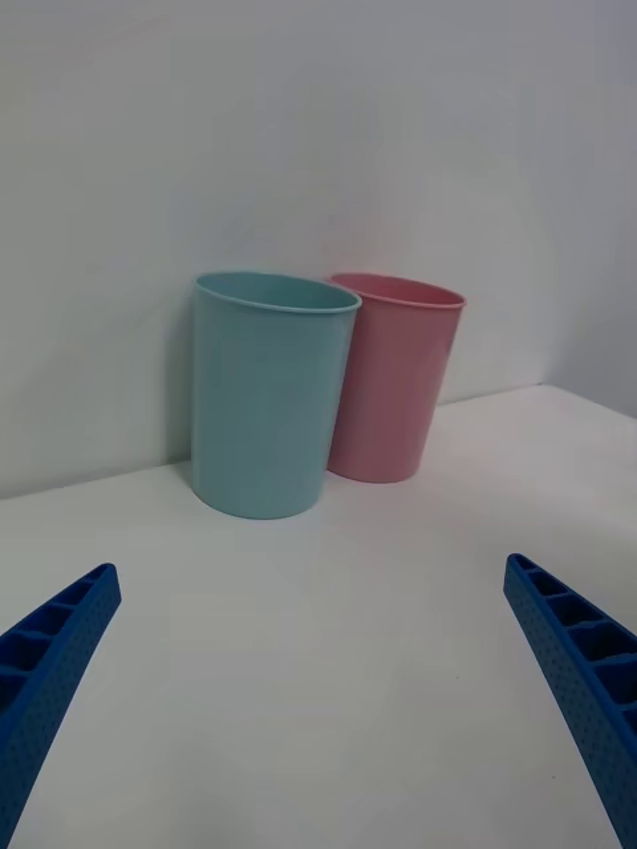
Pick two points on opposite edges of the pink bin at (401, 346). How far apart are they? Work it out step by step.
True span ≈ 26.5 cm
Edge pixels: (395, 481), (398, 278)
Span in the image = √((398 - 395)² + (481 - 278)²) = 203 px
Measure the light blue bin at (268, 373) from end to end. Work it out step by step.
True span ≈ 26.5 cm
Edge pixels: (244, 516), (280, 276)
Span in the image = √((280 - 244)² + (516 - 276)²) = 243 px
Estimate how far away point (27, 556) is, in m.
0.448
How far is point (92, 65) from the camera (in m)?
0.416
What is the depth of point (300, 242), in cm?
60.0
